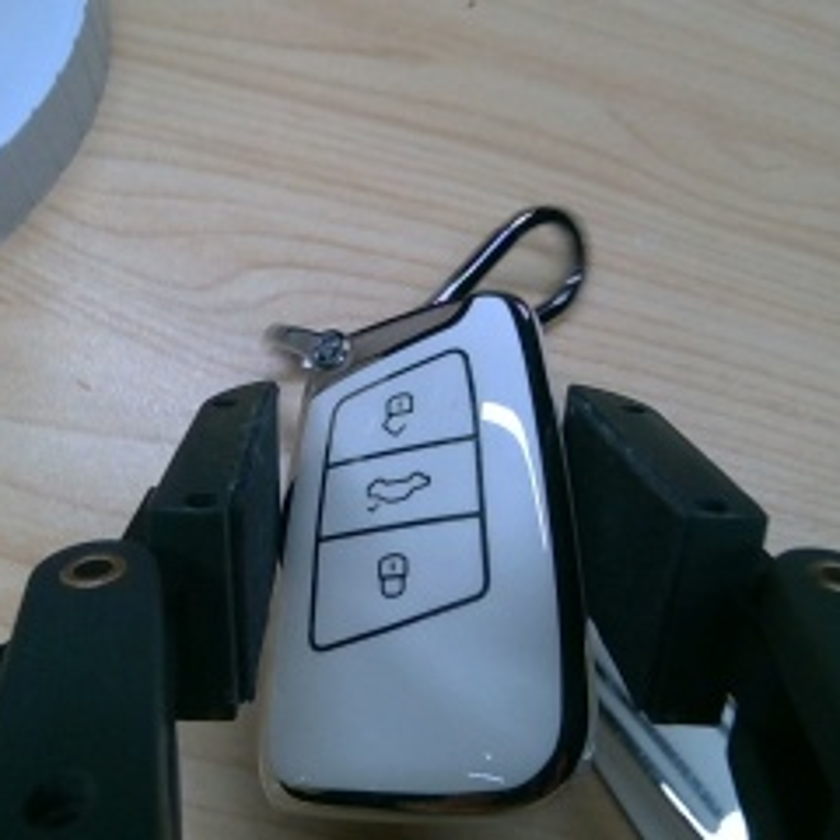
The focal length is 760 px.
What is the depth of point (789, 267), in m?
0.158
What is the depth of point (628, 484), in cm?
8.2
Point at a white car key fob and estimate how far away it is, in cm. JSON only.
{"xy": [425, 687], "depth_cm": 8.3}
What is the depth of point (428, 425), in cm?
9.8
